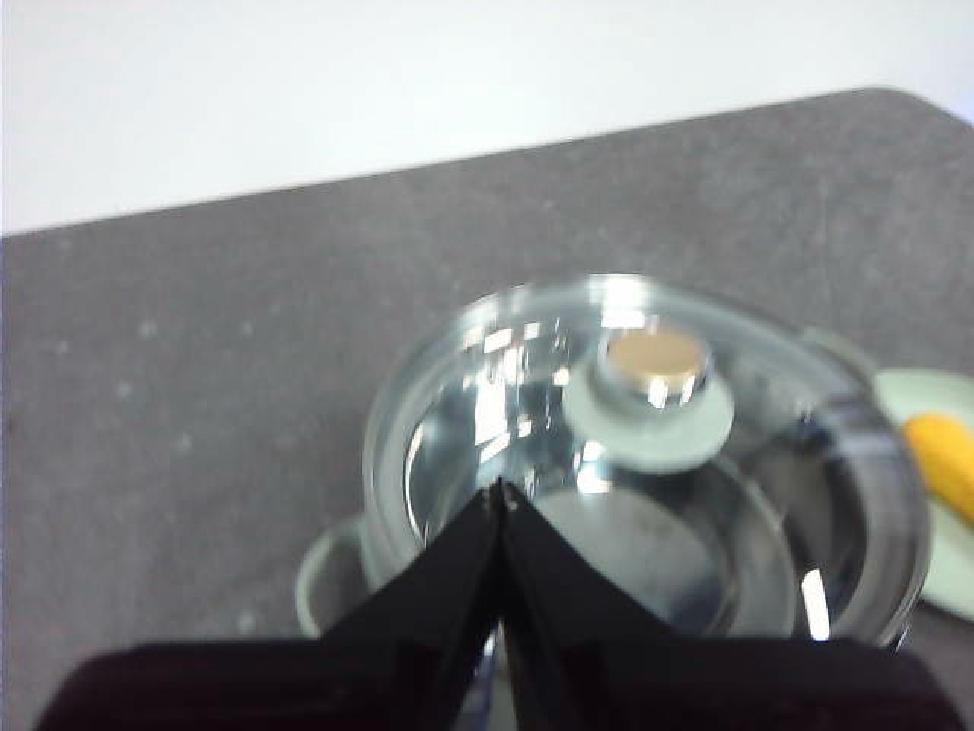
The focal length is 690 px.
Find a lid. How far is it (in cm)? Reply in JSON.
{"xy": [758, 536], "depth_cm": 39.0}
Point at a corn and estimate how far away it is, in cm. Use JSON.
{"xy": [941, 442], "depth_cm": 45.3}
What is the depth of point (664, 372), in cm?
26.7
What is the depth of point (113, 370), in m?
0.551
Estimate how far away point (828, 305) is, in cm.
61.9
